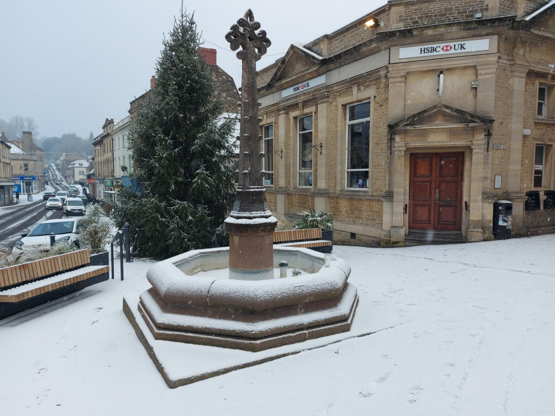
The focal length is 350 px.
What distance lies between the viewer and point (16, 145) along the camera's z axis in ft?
225

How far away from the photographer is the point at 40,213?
34562 millimetres

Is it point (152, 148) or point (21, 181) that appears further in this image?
point (21, 181)

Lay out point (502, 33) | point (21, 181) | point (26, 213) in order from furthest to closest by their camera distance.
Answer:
point (21, 181)
point (26, 213)
point (502, 33)

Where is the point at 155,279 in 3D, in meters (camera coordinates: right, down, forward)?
(-1.68, 0.99, 4.84)

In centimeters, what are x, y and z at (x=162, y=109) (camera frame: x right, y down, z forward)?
(-339, -290, 1038)

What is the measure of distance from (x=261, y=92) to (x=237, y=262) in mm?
14210

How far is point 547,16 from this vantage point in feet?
34.8

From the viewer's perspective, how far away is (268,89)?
1731 centimetres

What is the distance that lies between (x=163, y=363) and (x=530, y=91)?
41.6 ft

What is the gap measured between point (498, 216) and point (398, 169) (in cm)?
313

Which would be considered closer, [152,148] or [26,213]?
[152,148]

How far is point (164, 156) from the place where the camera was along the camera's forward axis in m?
10.0

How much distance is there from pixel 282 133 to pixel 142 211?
8.34 metres

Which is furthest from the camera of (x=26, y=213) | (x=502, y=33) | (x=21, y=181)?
(x=21, y=181)

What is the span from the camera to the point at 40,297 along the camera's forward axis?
6047 mm

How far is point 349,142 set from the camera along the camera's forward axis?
13023 millimetres

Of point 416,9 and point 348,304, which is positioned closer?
point 348,304

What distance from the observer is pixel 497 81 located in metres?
10.1

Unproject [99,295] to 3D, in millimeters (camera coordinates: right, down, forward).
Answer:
(-3371, 1652, 6660)

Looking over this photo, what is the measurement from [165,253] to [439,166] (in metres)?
8.80

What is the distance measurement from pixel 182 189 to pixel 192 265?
16.0 feet

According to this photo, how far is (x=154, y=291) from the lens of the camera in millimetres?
5074
